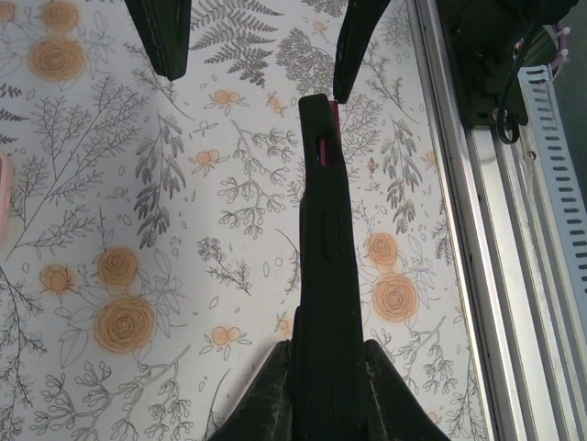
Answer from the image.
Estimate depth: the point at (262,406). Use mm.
~63mm

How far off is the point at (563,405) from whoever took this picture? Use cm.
~31.7cm

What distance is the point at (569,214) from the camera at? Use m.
~0.365m

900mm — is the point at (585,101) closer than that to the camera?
Yes

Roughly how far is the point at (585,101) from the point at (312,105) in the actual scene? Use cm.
~41.0cm

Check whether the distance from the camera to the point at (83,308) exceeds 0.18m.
Yes

